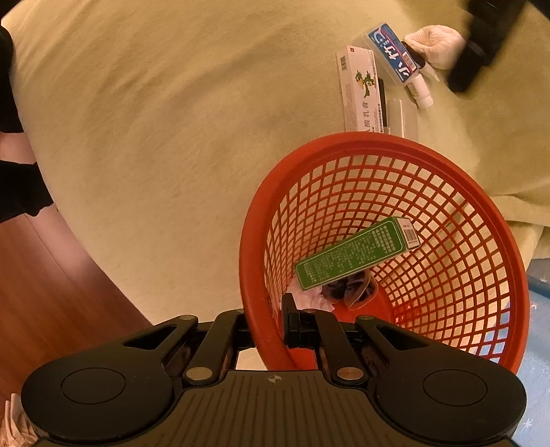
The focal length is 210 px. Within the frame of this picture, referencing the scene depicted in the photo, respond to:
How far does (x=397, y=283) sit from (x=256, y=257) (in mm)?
219

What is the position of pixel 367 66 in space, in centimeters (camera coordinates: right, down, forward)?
(12.1, -21.8, 20.8)

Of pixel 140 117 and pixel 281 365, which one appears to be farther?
pixel 140 117

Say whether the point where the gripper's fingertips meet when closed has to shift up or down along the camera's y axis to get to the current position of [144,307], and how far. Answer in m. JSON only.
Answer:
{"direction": "down", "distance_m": 0.055}

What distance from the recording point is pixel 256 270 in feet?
0.335

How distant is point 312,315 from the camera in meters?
0.098

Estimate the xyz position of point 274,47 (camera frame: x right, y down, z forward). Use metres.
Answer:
(0.001, -0.232, 0.204)

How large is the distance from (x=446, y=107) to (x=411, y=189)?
26.6cm

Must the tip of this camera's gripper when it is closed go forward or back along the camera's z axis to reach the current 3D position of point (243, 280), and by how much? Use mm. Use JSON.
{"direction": "back", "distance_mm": 28}

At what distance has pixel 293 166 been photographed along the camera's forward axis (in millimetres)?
129

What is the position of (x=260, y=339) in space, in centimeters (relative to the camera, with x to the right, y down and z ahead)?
(-0.6, 4.4, 8.6)

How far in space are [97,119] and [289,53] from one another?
0.250 metres

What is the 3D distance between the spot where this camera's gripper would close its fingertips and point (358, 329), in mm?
57

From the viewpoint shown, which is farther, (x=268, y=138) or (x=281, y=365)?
(x=268, y=138)

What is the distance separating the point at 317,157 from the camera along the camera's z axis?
0.457 ft

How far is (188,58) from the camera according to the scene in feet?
0.618

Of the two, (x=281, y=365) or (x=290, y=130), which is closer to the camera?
(x=281, y=365)

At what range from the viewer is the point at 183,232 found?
0.229 metres

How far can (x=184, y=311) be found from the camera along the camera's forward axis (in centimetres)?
24.5

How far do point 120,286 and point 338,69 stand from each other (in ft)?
1.295

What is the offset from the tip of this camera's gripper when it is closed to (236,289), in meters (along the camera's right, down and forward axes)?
(-0.044, 0.027, 0.124)

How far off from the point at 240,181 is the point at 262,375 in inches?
7.98

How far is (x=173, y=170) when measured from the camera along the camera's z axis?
0.214m

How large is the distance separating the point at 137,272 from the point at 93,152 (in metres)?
0.156

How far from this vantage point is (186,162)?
215mm
